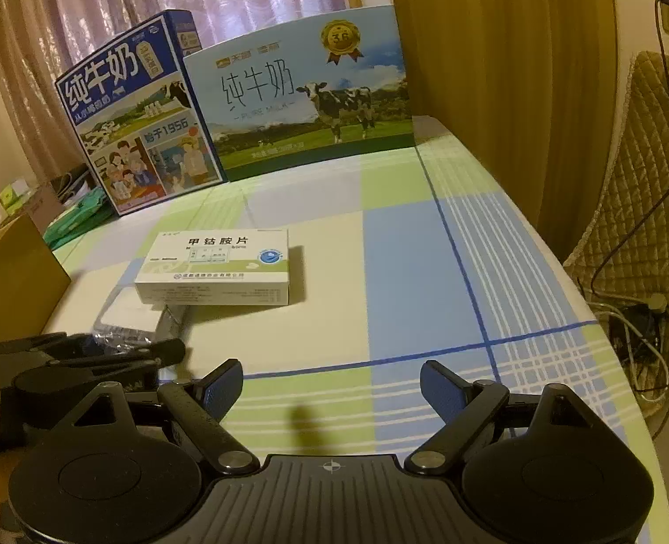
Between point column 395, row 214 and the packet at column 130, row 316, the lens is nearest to the packet at column 130, row 316.
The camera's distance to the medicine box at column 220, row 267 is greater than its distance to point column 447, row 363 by 5.0 cm.
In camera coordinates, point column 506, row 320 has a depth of 20.0 cm.
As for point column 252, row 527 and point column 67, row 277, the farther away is point column 67, row 277.
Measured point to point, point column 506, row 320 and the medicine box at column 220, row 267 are 20.9 cm apart.
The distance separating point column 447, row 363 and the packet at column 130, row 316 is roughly 23.6 cm.
